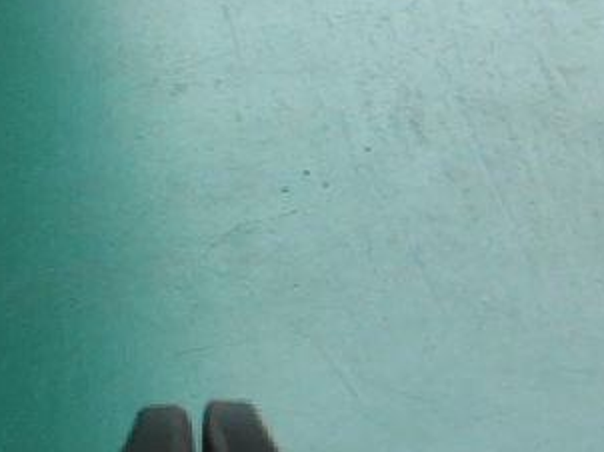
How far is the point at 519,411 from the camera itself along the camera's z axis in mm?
341

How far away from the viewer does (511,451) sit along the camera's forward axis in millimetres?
330

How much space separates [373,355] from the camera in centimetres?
35.1

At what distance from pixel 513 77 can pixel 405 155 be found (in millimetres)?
73

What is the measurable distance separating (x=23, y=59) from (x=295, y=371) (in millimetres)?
207

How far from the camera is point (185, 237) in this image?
14.97 inches

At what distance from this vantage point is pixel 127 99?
0.432 m

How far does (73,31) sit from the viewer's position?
0.462 m

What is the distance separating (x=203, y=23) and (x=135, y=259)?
0.149 metres

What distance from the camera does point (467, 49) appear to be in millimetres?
468

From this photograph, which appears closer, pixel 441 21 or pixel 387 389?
pixel 387 389

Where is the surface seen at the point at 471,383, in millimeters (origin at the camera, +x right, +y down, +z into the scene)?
(57, 53, 347)

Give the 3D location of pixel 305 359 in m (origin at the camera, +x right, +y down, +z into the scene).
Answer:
(0.001, 0.046, 0.347)

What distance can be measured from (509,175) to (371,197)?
0.191 feet

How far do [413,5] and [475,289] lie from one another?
174 mm

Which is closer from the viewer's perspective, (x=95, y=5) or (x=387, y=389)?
(x=387, y=389)

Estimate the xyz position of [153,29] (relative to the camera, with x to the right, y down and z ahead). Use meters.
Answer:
(-0.071, -0.094, 0.467)

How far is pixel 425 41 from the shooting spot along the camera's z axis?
470 mm

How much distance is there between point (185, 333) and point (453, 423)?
3.77 inches

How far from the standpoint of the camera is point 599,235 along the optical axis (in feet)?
1.297
